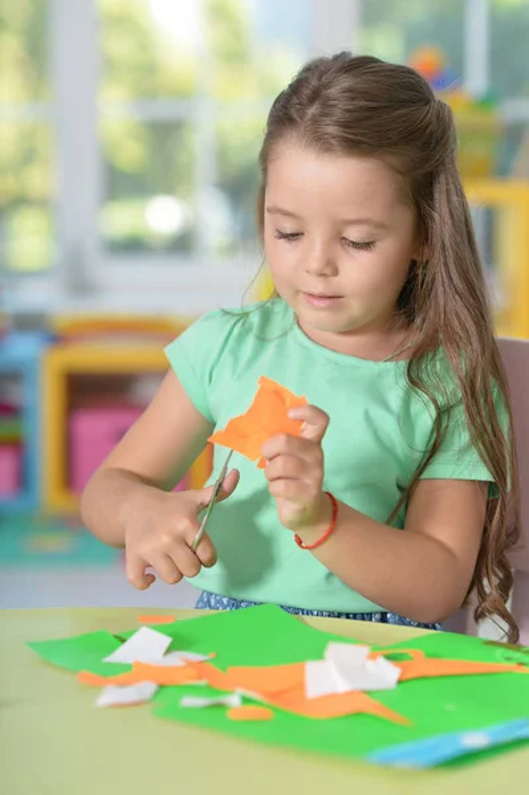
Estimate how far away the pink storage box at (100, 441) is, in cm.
386.0
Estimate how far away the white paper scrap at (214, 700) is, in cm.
125.0
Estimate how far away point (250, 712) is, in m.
1.235
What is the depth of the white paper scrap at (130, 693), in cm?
126.1
